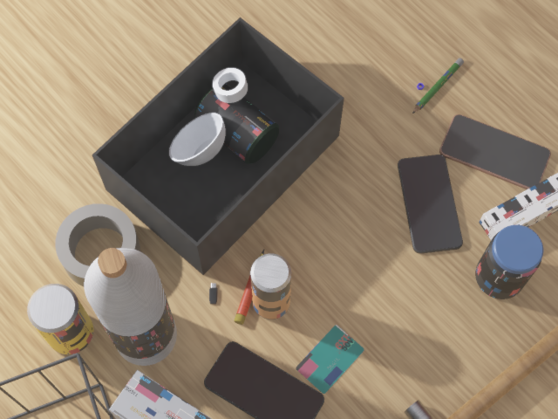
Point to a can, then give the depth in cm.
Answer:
[60,319], 125.2 cm

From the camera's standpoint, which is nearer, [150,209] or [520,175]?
[150,209]

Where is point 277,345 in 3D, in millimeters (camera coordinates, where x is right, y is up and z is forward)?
(-2, -189, 1365)

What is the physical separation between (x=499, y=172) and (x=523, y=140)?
2.62 inches

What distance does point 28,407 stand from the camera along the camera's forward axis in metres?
1.331

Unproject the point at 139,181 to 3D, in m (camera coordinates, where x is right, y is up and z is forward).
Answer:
(-0.208, 0.042, 1.457)

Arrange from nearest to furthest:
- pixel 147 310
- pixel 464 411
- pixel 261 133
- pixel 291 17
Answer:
pixel 147 310, pixel 464 411, pixel 261 133, pixel 291 17

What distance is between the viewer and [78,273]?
1354 millimetres

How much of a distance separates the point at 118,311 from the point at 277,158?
17.08 inches

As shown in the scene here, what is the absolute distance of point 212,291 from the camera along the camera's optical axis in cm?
139.0

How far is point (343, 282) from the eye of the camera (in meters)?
1.401

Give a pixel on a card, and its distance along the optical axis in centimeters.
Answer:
(330,359), 135.7 centimeters

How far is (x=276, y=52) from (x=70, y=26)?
0.366 m

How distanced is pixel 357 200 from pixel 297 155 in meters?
0.126

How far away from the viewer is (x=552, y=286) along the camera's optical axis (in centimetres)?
140.0

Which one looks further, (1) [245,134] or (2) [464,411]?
(1) [245,134]

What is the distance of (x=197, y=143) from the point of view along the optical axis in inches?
56.58

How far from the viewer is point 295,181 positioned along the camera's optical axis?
1.461 m

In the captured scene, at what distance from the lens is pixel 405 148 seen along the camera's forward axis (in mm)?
1482
